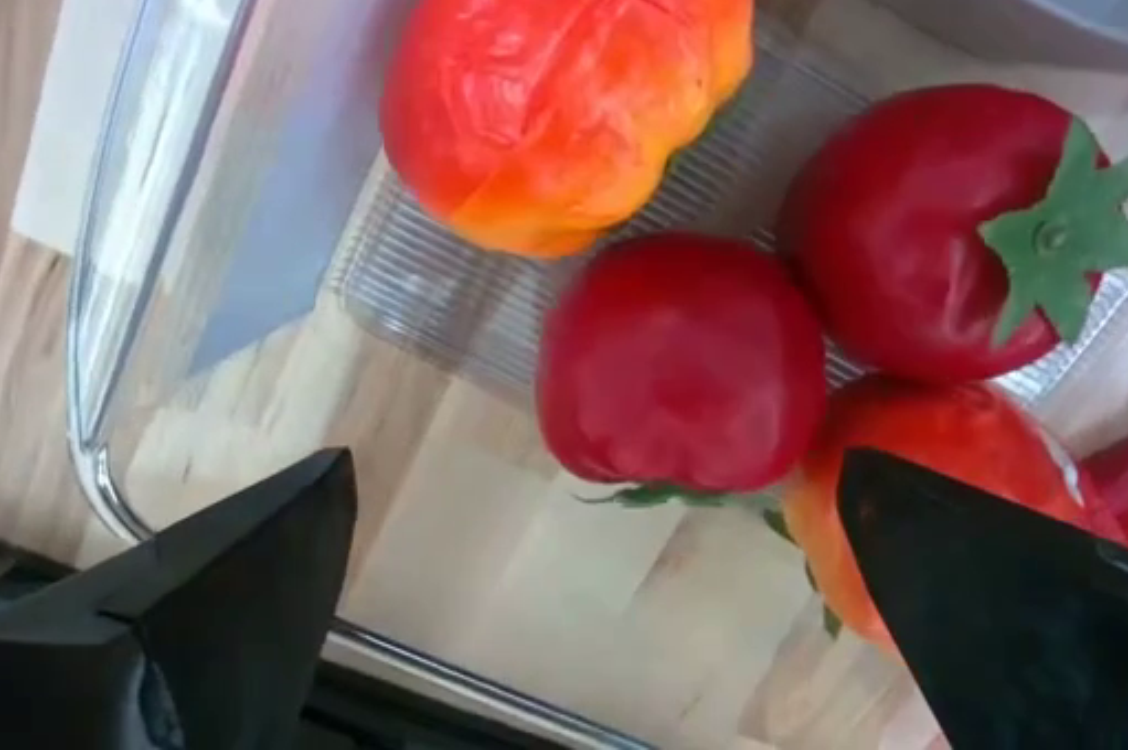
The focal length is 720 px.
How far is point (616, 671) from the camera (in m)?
0.257
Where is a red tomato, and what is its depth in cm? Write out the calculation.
Pixel: (680, 382)
Edge pixels: (542, 348), (821, 373)
Size in pixels = sqrt((821 - 542)**2 + (373 - 348)**2) = 280 px
Real size ~ 5.9 cm
Depth = focal length * real size / size in pixels = 720 * 5.9 / 280 = 15.2 cm
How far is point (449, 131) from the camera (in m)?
0.126
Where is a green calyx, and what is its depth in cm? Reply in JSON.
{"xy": [1067, 239], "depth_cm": 13.5}
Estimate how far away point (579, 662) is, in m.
0.255
